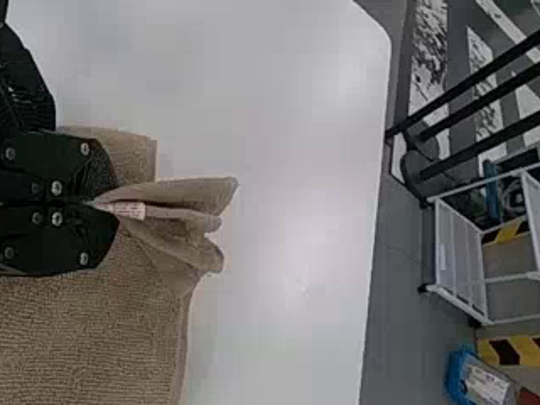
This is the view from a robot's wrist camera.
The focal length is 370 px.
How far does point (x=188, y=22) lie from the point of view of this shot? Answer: approximately 40.4 centimeters
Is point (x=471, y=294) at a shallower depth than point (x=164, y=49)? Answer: nope
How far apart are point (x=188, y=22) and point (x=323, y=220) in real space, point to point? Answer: approximately 26.8 centimeters
